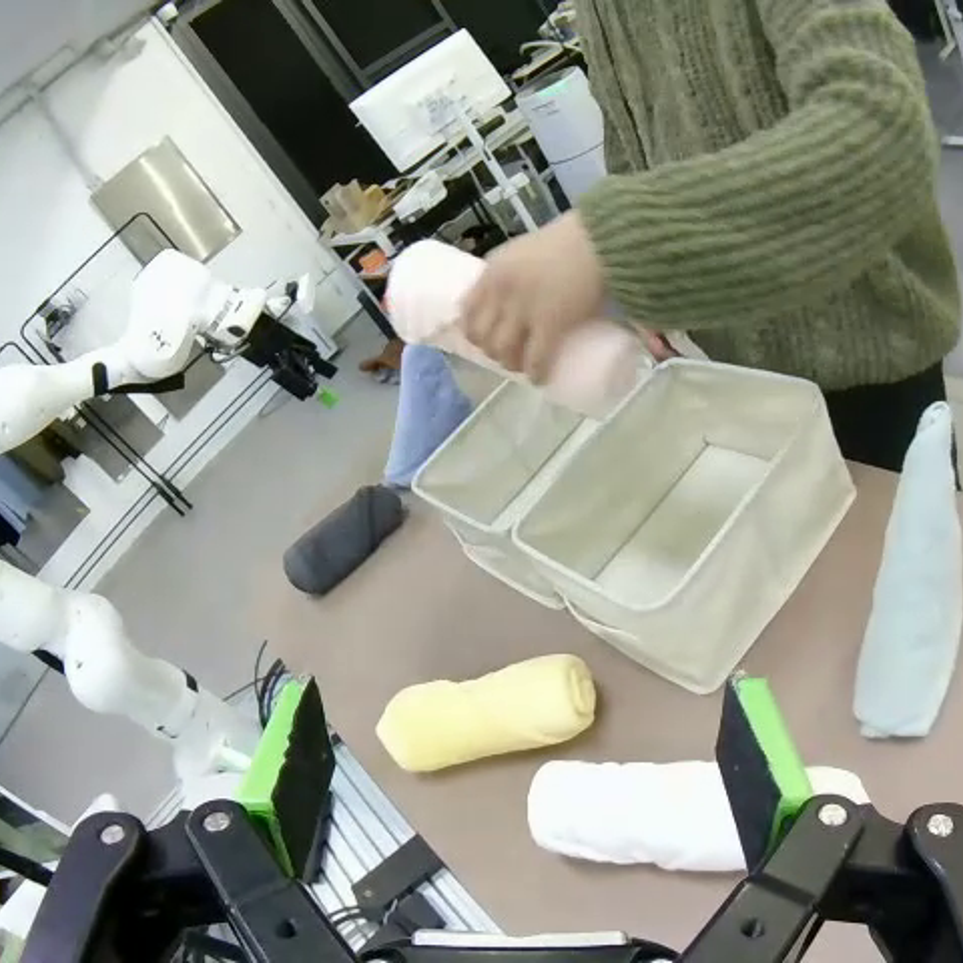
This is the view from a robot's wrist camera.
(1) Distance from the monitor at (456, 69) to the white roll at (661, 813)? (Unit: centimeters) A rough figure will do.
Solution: Close to 364 cm.
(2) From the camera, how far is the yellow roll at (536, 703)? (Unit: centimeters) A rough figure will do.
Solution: The yellow roll at (536, 703) sits about 67 cm away.
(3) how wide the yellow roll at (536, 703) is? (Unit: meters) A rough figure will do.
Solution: My estimate is 0.08 m.
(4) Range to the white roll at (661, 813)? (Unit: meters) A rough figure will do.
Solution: Looks like 0.52 m.
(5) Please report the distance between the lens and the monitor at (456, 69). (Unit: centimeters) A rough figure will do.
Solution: Somewhere near 322 cm.
